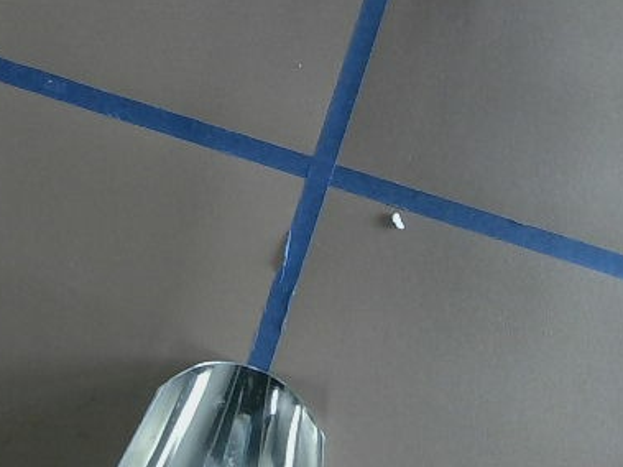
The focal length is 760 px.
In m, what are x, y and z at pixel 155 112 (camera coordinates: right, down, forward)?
(-0.067, -0.052, 0.323)

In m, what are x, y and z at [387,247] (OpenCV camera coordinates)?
(0.033, 0.006, 0.332)

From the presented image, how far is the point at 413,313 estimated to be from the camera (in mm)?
333

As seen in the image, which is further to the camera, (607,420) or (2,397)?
(607,420)

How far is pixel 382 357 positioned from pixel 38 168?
169mm

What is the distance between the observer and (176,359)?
1.066 ft

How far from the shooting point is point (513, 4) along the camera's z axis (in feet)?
1.10

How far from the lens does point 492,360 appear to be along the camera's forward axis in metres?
0.34

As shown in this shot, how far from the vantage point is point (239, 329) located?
327 millimetres

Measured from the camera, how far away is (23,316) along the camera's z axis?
0.32 m

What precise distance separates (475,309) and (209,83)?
0.15 meters

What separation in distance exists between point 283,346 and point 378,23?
146mm

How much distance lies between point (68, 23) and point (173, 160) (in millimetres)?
75

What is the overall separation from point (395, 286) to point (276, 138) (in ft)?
0.27

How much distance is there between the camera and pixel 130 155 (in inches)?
12.70

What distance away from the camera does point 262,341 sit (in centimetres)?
32.8

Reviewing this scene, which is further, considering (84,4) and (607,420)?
(607,420)

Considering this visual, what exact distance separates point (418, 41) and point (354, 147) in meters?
0.05

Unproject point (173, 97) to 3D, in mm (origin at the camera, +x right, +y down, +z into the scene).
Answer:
(-60, -59, 324)

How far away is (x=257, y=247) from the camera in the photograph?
0.33 m
